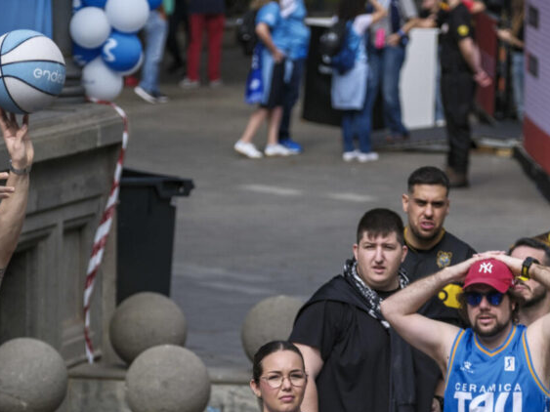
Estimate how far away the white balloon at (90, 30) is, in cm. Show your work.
Endpoints: (90, 6), (90, 49)
Physical size ≈ 29.9 cm
Size in pixels = 49 − 6 = 43 px
Focal length ≈ 3280 px
Distance = focal length × physical size ÷ size in pixels = 3280 × 29.9 ÷ 43 = 2280.7 cm
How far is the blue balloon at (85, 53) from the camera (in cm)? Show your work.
Endpoints: (72, 53), (101, 53)
Physical size ≈ 20.7 cm
Size in pixels = 101 − 72 = 29 px
Distance = focal length × physical size ÷ size in pixels = 3280 × 20.7 ÷ 29 = 2341.2 cm
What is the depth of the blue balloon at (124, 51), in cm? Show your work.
Endpoints: (122, 33), (123, 75)
Physical size ≈ 29.9 cm
Size in pixels = √((123 − 122)² + (75 − 33)²) = 42 px
Distance = focal length × physical size ÷ size in pixels = 3280 × 29.9 ÷ 42 = 2335.0 cm
